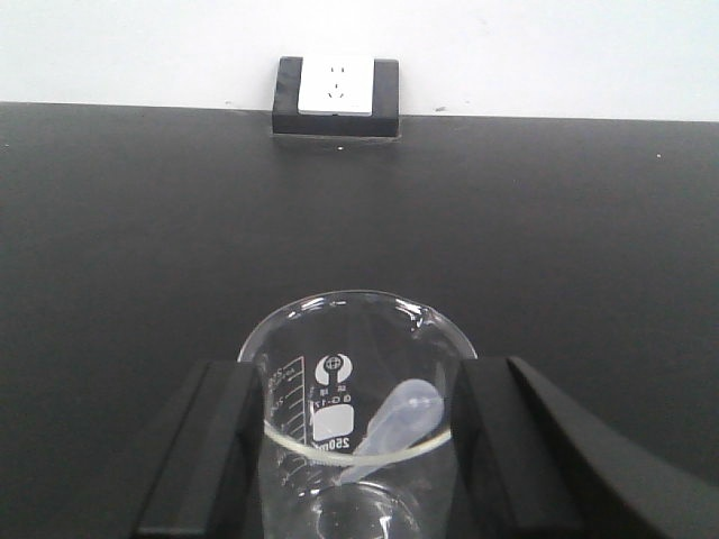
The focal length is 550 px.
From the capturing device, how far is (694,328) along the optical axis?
1.169 ft

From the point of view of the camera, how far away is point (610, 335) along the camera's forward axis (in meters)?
0.349

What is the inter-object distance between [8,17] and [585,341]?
748 millimetres

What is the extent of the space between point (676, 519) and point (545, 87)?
714 mm

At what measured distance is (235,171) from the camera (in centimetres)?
56.8

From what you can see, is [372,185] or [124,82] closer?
[372,185]

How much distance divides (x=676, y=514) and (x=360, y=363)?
149mm

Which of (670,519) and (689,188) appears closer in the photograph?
(670,519)

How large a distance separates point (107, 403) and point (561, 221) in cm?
37.7

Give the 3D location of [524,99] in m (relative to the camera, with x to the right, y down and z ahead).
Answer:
(0.214, -0.197, 0.722)

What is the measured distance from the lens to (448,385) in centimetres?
17.8

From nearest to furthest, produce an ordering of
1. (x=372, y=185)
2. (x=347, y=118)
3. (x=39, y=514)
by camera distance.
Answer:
(x=39, y=514), (x=372, y=185), (x=347, y=118)

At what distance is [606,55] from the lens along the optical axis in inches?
27.10

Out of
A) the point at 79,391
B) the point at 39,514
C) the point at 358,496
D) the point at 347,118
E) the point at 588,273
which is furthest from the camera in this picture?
the point at 347,118

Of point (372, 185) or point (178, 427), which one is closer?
point (178, 427)

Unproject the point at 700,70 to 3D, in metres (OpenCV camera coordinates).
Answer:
(0.423, -0.225, 0.693)

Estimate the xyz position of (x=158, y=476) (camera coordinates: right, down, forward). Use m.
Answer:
(-0.028, 0.031, 0.078)

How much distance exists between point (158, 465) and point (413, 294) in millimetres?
310

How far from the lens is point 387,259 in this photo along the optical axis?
16.66 inches

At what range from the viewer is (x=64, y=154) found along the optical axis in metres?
0.592

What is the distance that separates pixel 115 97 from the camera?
28.97 inches

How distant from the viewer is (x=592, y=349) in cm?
33.6

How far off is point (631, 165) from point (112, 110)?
0.628m
